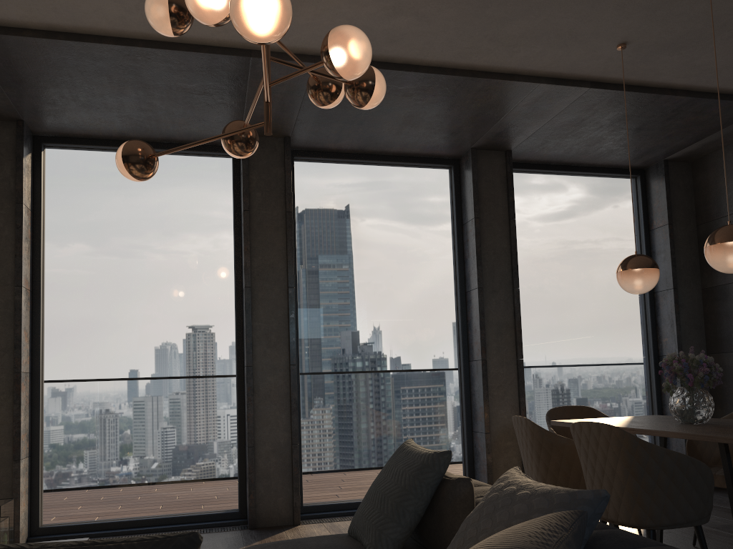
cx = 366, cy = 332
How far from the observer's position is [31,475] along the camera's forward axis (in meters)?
4.57

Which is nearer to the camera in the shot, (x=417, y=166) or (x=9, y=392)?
(x=9, y=392)

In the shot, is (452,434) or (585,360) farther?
(585,360)

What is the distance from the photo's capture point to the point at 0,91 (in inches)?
161

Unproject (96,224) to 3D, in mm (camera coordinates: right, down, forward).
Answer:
(-2078, -828, 4862)

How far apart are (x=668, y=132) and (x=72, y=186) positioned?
15.7ft

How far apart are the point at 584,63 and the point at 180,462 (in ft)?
13.2

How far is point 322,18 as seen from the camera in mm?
3488

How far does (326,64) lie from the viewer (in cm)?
231

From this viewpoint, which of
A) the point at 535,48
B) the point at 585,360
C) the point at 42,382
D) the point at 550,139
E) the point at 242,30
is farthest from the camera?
the point at 585,360

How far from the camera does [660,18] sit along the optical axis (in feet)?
11.8

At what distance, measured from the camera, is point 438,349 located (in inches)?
214

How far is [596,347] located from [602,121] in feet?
6.63

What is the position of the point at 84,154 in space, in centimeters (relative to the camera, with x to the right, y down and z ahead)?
(-218, -138, 489)

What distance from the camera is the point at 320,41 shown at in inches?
146

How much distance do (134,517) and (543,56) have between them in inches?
170

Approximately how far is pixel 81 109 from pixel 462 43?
2.63 m

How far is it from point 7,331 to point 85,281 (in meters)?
0.66

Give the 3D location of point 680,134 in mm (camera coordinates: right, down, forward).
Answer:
(2599, -1639, 5235)

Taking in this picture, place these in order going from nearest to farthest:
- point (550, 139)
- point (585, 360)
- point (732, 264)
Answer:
point (732, 264) < point (550, 139) < point (585, 360)

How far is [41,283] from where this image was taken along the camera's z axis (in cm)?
470

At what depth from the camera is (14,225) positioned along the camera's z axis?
14.7 ft

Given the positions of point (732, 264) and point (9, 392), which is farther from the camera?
point (9, 392)
